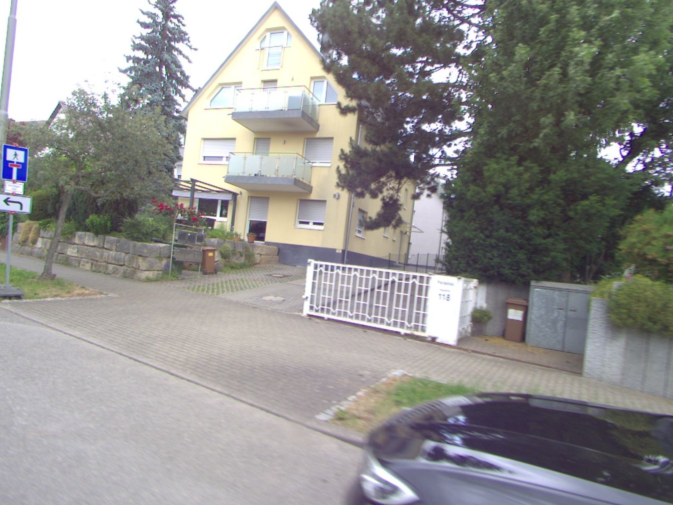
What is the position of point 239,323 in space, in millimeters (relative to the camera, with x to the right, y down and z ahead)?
(-1938, 1359, 8209)

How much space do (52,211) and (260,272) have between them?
830cm

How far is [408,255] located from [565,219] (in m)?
21.6

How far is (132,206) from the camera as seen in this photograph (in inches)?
575

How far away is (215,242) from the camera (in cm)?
1565

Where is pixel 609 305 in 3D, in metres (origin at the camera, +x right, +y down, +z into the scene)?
(4.24, 0.79, 6.45)

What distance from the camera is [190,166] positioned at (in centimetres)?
2173

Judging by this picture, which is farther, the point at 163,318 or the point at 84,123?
the point at 84,123

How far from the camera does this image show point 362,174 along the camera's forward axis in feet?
44.0

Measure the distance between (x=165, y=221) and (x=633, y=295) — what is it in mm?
15116

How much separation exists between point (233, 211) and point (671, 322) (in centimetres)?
1785

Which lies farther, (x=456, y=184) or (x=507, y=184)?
(x=456, y=184)

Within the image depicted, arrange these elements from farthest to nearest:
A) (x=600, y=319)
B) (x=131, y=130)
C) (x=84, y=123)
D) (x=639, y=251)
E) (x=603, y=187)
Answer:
1. (x=84, y=123)
2. (x=131, y=130)
3. (x=603, y=187)
4. (x=639, y=251)
5. (x=600, y=319)

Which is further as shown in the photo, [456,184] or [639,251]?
[456,184]

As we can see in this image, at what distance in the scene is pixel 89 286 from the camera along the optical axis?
35.3 feet

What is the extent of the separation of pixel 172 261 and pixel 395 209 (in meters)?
7.29

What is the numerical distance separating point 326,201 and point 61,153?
10.6 meters

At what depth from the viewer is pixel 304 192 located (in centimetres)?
1881

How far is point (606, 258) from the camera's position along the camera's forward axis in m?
10.4

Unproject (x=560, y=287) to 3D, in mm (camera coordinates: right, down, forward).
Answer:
(4521, 689, 8408)

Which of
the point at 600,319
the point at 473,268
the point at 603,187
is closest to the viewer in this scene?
the point at 600,319

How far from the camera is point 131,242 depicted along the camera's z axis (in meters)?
13.4

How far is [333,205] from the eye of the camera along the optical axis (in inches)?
730
